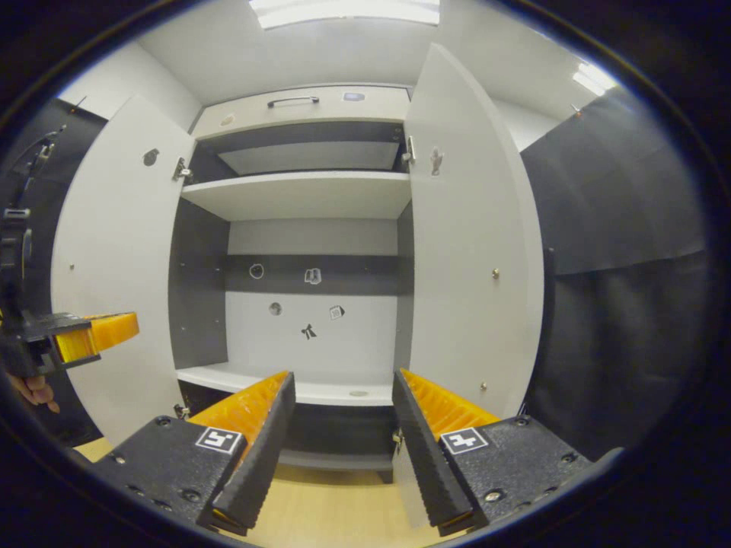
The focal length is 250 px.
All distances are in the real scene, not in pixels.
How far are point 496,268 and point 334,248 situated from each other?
20.34 inches

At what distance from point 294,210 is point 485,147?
489mm

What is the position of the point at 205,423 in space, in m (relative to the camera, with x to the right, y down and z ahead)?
(-0.067, 0.073, 0.068)

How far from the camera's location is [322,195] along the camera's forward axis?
467 mm

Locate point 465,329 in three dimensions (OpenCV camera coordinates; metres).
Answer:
(0.089, 0.054, 0.197)

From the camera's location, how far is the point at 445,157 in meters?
0.233

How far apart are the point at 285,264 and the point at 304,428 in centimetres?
49.4

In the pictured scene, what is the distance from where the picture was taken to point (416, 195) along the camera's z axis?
364 mm

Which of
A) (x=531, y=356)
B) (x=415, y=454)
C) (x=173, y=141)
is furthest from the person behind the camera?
(x=173, y=141)

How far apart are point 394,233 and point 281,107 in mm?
457

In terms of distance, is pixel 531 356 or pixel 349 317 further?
pixel 349 317

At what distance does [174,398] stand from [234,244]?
0.498 m

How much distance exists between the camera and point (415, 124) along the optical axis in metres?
0.322

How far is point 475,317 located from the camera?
0.182 meters

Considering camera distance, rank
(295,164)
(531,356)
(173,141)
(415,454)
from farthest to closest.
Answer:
(295,164)
(173,141)
(531,356)
(415,454)

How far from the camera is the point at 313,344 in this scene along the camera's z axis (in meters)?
0.616

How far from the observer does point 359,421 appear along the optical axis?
50.3 centimetres

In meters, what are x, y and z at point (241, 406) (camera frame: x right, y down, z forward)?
(-0.059, 0.074, 0.091)

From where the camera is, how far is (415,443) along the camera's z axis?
8.3 centimetres

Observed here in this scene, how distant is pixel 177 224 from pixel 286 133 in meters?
0.322

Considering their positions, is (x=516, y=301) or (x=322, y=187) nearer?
(x=516, y=301)

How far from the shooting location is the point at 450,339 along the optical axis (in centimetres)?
22.7

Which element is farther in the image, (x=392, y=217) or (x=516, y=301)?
(x=392, y=217)
